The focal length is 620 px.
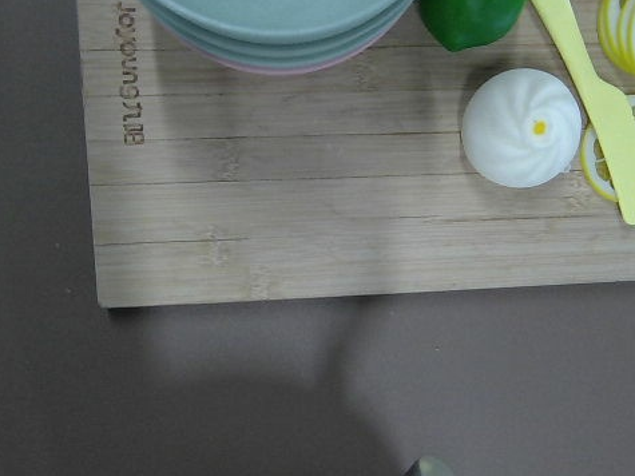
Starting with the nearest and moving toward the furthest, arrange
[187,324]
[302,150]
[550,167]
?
1. [550,167]
2. [302,150]
3. [187,324]

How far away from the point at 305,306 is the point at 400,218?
7.3 centimetres

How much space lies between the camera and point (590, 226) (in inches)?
13.14

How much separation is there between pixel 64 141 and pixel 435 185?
19.7 cm

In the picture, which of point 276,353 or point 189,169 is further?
point 276,353

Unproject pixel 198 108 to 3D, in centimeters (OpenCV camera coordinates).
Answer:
(-6.0, -6.6, 31.5)

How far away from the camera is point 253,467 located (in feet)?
1.179

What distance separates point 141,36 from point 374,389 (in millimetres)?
228

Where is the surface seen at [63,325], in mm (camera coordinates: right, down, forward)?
(-138, 48, 343)

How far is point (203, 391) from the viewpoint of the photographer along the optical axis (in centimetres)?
35.2

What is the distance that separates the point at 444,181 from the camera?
0.326 metres

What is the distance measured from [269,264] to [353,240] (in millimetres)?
46

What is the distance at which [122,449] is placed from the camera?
1.163 feet

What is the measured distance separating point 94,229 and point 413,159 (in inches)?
6.66

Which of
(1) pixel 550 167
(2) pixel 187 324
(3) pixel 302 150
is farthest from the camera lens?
(2) pixel 187 324

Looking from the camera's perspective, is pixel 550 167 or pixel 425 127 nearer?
pixel 550 167

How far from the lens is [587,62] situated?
0.315 m

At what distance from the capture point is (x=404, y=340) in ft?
1.158

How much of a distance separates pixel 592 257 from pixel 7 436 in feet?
1.110

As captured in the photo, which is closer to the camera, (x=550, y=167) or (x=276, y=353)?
(x=550, y=167)

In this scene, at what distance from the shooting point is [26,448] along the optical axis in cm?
35.2

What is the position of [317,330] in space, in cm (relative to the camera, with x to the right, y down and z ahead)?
(0.0, 5.2, 35.0)

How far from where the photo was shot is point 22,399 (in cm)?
34.8
